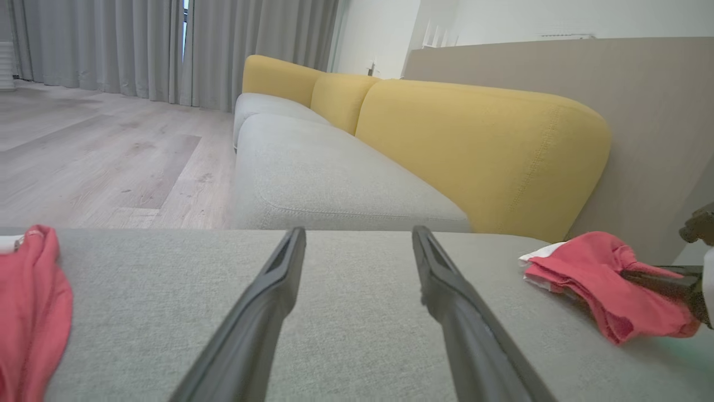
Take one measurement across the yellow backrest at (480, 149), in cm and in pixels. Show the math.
Physical size ≈ 42.2 cm
Endpoints: (471, 225), (489, 87)
Size in the image = √((489 − 471)² + (225 − 87)²) = 139 px
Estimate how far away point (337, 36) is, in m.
3.04
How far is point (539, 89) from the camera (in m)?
0.94
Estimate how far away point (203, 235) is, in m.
0.31
